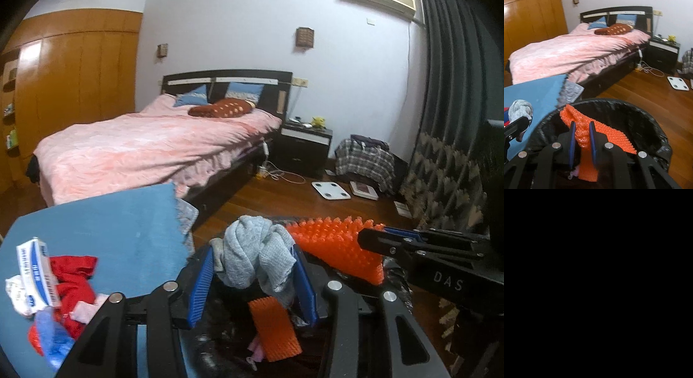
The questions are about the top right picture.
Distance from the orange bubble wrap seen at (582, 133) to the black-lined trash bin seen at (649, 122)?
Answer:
Approximately 8.0 in
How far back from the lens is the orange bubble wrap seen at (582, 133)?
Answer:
Approximately 4.9 in
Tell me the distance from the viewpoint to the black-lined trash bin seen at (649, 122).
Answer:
Approximately 10.0 in
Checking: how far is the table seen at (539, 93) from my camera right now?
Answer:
Approximately 16.9 in
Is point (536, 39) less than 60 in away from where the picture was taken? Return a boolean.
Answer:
False
